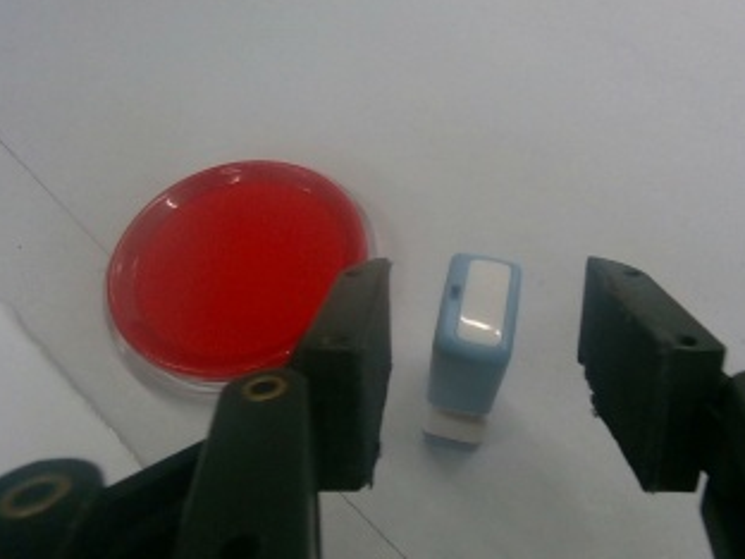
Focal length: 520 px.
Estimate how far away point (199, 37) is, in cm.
23.0
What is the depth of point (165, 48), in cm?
22.6
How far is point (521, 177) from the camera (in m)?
0.193
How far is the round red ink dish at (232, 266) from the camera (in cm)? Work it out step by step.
True span ≈ 7.4 cm
Edge pixels: (150, 364), (303, 168)
Span in pixels = √((303 - 150)² + (364 - 168)²) = 249 px
Distance from the camera = focal length · true span / span in pixels = 520 · 7.4 / 249 = 15.5 cm
